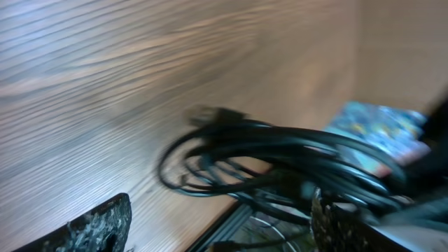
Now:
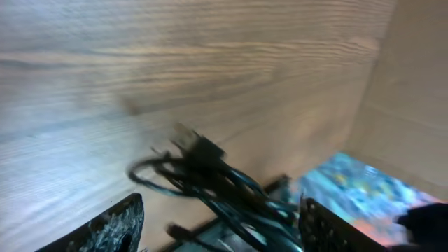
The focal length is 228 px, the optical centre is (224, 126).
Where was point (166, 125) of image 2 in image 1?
[164, 120]
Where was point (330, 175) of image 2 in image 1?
[346, 128]
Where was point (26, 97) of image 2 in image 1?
[20, 128]
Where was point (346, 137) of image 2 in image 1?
[352, 85]
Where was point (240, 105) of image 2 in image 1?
[232, 81]
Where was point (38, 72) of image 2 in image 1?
[22, 101]
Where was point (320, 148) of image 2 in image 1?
[328, 102]
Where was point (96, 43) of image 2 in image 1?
[69, 58]
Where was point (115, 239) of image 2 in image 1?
on the gripper
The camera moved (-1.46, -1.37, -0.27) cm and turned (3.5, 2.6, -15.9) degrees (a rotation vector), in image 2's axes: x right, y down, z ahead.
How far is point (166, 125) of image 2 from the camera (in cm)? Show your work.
Same point in image 1: (164, 120)
Lens distortion: small
Corrected for the turn = (164, 120) rotated by (-3.5, -2.6, 15.9) degrees = (155, 116)
Parallax in x = 155 − 166 = -11 px
Pixels from centre = 155 − 224 = -69 px
Depth = (focal length × move right − pixels from centre × move ahead) / parallax = (228 × (-1.46) − (-69) × (-0.27)) / (-11) = (-332.88 − 18.63) / (-11) = -351.51 / (-11) = 32.0 cm
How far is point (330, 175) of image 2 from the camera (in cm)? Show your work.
Same point in image 1: (346, 128)
Lens distortion: small
Corrected for the turn = (346, 128) rotated by (-3.5, -2.6, 15.9) degrees = (327, 173)
Parallax in x = 327 − 330 = -3 px, too small to triangulate
Estimated depth ≈ 101.5 cm
